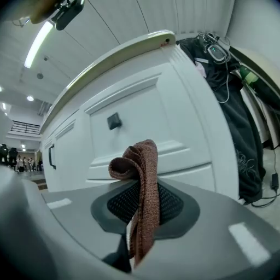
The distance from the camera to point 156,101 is 148 millimetres.
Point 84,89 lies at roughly 252 millimetres from the camera.
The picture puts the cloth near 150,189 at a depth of 82 millimetres.
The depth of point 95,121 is 205 millimetres.
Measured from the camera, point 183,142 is 124 millimetres away.
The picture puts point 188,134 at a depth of 122 millimetres.
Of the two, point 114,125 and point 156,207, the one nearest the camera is point 156,207.
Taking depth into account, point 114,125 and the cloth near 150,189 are 127 millimetres apart.
